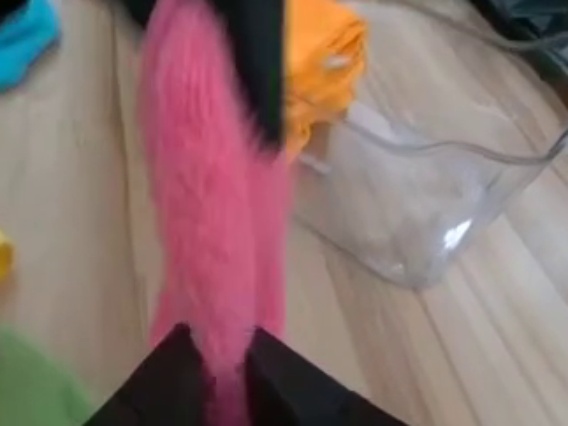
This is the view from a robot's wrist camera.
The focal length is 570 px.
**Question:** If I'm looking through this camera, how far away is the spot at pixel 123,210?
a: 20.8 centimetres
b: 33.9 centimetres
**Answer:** b: 33.9 centimetres

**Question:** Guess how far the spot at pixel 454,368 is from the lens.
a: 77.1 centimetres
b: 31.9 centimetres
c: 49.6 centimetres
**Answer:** b: 31.9 centimetres

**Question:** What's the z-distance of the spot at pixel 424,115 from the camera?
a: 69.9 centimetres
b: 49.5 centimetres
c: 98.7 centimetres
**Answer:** b: 49.5 centimetres

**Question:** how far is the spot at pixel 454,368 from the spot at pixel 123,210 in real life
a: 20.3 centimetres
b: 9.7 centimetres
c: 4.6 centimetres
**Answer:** a: 20.3 centimetres

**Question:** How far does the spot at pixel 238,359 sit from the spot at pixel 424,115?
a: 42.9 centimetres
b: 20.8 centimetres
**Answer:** a: 42.9 centimetres

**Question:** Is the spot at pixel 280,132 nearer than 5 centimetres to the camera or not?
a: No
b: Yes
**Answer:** a: No

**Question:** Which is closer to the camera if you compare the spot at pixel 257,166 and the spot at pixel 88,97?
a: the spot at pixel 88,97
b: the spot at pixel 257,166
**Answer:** b: the spot at pixel 257,166

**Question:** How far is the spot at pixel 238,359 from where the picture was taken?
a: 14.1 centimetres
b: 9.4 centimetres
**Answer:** b: 9.4 centimetres

